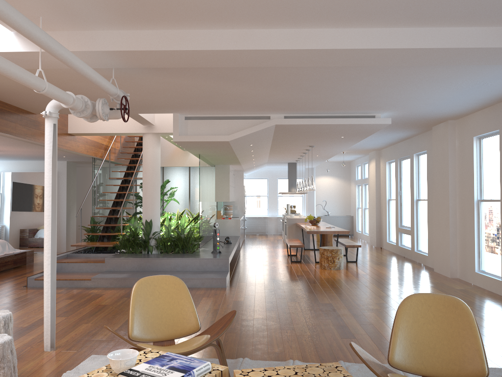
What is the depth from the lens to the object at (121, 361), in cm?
215.1
